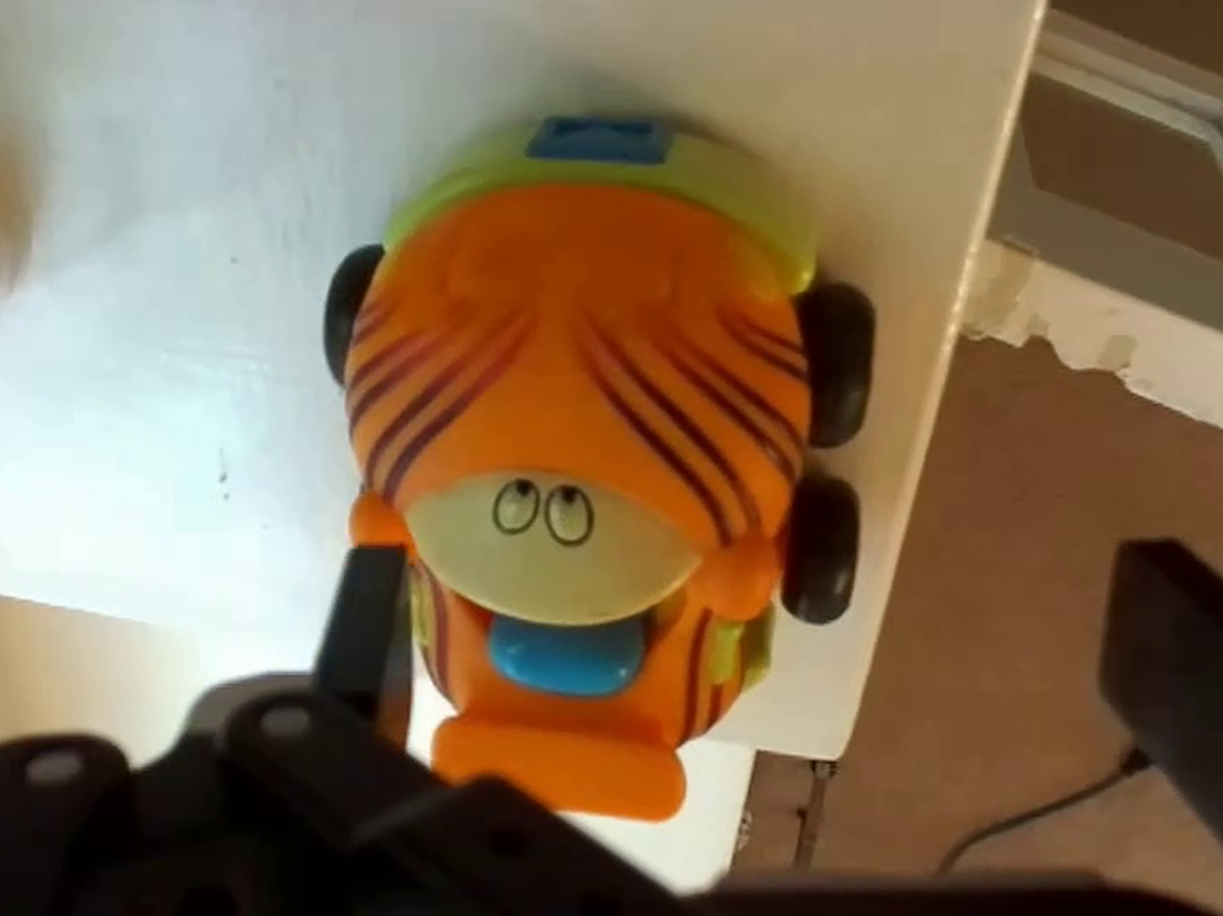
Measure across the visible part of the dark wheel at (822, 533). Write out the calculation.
True size: about 2.8 cm
Opposite edges: (814, 624), (828, 476)
Apparent size = sqrt((828 - 814)^2 + (624 - 476)^2) = 149 px
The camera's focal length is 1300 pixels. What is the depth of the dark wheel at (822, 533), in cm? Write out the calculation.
Depth = focal length * true size / apparent size = 1300 * 2.8 / 149 = 24.4 cm
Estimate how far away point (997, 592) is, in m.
1.613
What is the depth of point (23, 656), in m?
0.698
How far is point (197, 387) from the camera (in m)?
0.284
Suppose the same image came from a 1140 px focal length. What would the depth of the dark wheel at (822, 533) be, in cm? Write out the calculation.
Depth = focal length * true size / apparent size = 1140 * 2.8 / 149 = 21.4 cm
